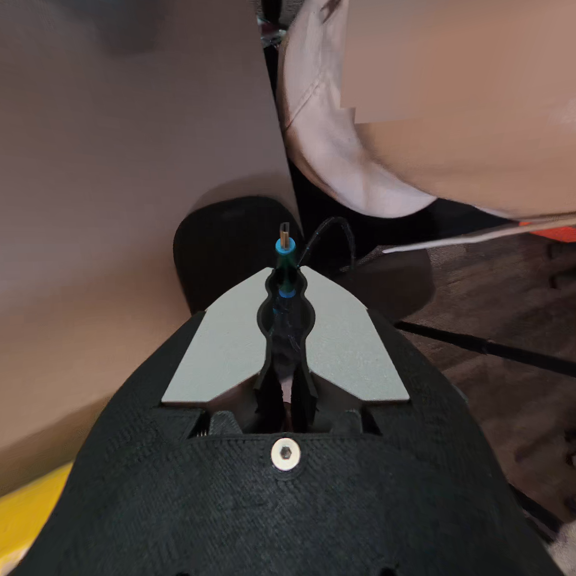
- Roughly how much farther back than the spot at pixel x=517, y=163 is the spot at pixel x=27, y=297? (in cm) Leave out the unit.
= 3.5
- I want to know how far the yellow bin at x=25, y=502 is from the camera. (in cm) Leave out the unit.
= 17.3
- what's the real distance the yellow bin at x=25, y=502 to the spot at pixel x=138, y=213
(in cm) Leave out the unit.
= 23.2
